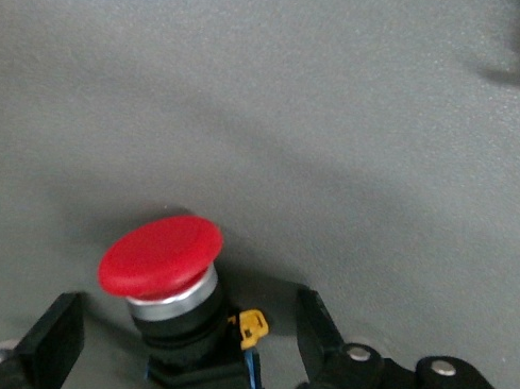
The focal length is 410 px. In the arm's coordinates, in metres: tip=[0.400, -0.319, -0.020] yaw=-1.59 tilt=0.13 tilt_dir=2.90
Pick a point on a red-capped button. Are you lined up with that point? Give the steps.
Red-capped button: pixel (157, 260)
Where the gripper would land: (191, 322)
Offset right in the image: about -0.005 m
Offset up in the image: about 0.045 m
Image right, in the arm's axes = (cos(yaw), sin(yaw)) = (cos(-1.59), sin(-1.59)) = (-0.019, -1.000)
Image up, in the arm's axes = (-sin(yaw), cos(yaw)) = (1.000, -0.019)
Move = offset right * image right + offset up * image up = -0.005 * (-0.019, -1.000) + 0.045 * (1.000, -0.019) = (0.045, 0.004) m
Goal = tip + move = (0.400, -0.319) + (0.045, 0.004) = (0.445, -0.315) m
Distance to move = sqrt(0.045^2 + 0.004^2) = 0.045 m
Lined up (within 0.02 m)? 0.045 >= 0.02, so no
